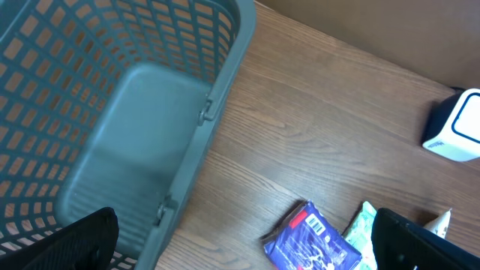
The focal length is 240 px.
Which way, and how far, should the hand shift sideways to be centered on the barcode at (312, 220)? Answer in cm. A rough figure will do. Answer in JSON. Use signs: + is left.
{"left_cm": -12}
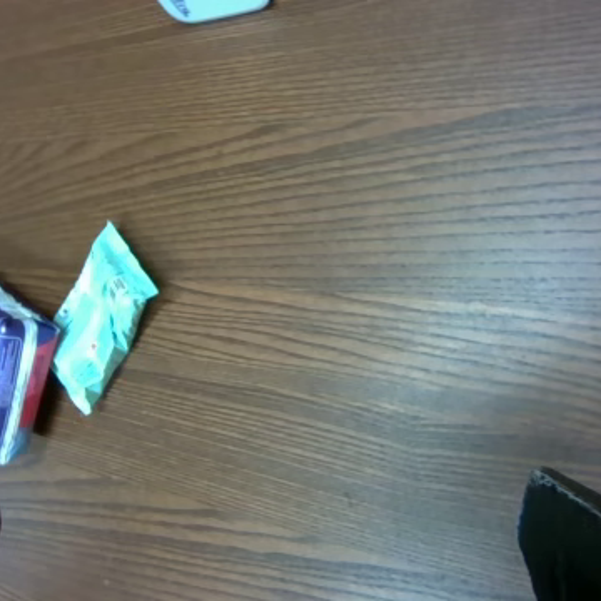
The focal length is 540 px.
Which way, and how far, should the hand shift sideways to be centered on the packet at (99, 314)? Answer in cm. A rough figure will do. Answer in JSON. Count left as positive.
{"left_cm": 12}
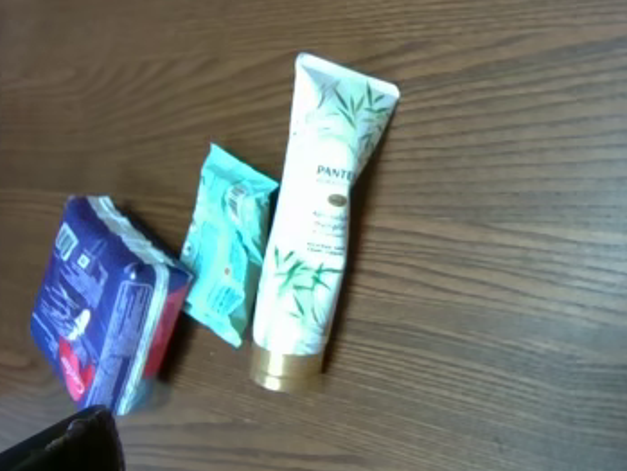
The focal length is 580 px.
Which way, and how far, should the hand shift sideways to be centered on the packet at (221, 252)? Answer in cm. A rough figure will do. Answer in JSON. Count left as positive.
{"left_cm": 13}
